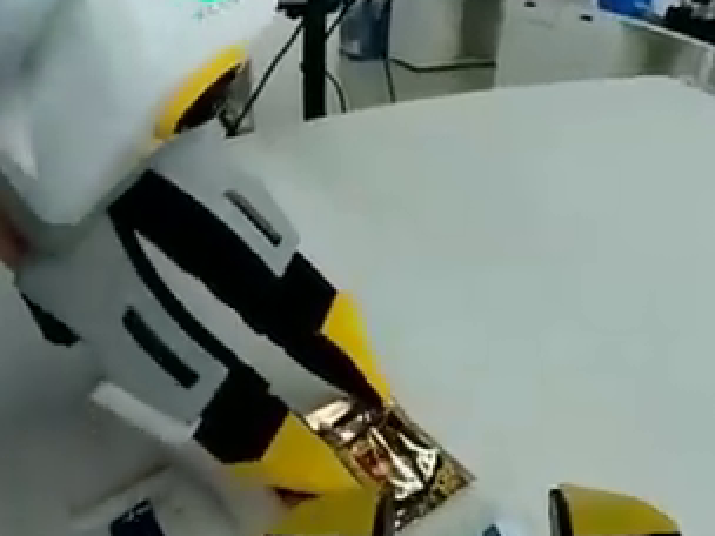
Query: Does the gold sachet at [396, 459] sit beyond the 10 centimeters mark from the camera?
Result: yep
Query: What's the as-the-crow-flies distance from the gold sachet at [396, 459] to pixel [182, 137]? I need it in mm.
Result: 139 millimeters
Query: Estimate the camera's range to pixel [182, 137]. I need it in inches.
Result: 6.0 inches
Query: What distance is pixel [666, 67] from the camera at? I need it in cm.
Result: 214.8 centimeters
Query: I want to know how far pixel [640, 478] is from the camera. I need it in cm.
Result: 16.2 centimeters
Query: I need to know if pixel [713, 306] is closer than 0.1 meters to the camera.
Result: nope
